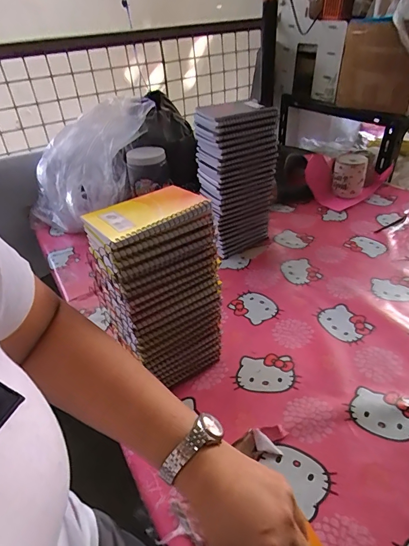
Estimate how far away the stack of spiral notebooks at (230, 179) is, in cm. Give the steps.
Edges: (235, 101), (239, 253)
Physical span: about 31.3 cm
Span in pixels = sqrt((239 - 235)^2 + (253 - 101)^2) = 152 px
Focal length: about 360 px
Distance = focal length * physical span / span in pixels = 360 * 31.3 / 152 = 74.1 cm
